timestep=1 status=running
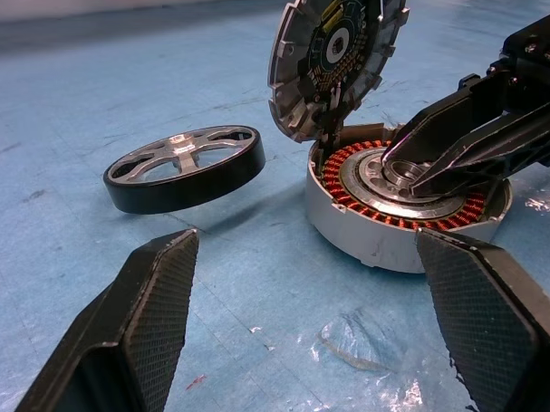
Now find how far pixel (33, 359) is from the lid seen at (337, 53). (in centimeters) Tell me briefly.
The direct distance between the lid seen at (337, 53) and pixel (33, 359) works out to 17.4 centimeters.
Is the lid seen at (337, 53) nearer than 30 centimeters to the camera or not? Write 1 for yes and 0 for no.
1
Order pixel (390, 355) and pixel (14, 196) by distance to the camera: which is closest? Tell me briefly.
Pixel (390, 355) and pixel (14, 196) differ in depth, and the closer of them is pixel (390, 355).
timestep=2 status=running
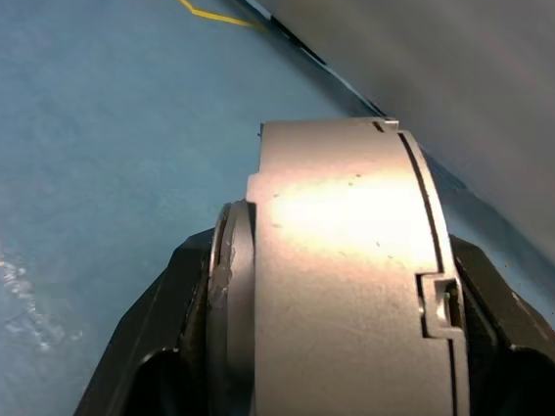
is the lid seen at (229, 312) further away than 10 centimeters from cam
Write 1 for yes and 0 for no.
0
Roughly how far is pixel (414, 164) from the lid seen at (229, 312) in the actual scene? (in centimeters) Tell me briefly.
Taking depth into account, pixel (414, 164) and the lid seen at (229, 312) are 4.4 centimeters apart.
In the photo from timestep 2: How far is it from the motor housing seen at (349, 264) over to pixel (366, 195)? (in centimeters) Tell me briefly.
As the crow flies, the motor housing seen at (349, 264) to pixel (366, 195) is 1.4 centimeters.
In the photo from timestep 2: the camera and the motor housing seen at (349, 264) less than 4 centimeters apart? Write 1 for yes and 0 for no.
0
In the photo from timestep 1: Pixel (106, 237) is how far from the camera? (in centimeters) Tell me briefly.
Pixel (106, 237) is at a depth of 17.6 centimeters.
